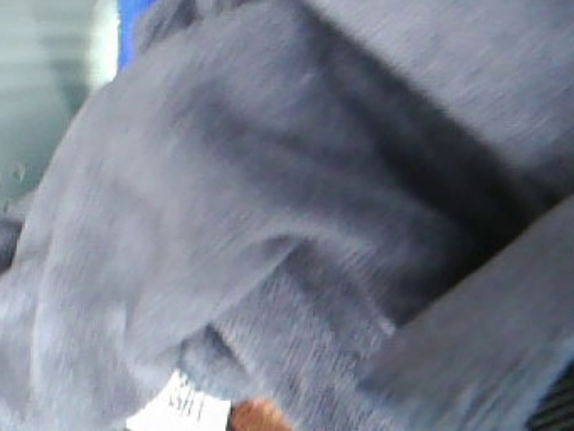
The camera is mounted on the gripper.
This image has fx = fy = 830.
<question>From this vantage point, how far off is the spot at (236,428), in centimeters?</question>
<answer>Looks like 21.3 cm.</answer>
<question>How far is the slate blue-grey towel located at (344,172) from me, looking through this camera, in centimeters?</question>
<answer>Estimated at 16.3 cm.</answer>
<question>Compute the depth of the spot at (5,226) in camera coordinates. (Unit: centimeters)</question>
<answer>Around 23.2 cm.</answer>
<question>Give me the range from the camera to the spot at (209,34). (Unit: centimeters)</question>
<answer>Roughly 16.6 cm from the viewpoint.</answer>
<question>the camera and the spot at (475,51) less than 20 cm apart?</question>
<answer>Yes</answer>
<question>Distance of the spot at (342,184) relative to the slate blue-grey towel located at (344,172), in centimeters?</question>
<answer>approx 0.4 cm</answer>
